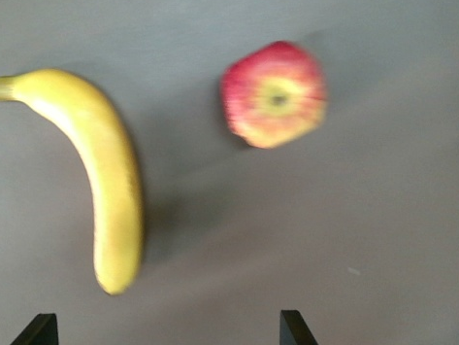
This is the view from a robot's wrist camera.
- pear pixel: Can't see any pear
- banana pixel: x=99, y=174
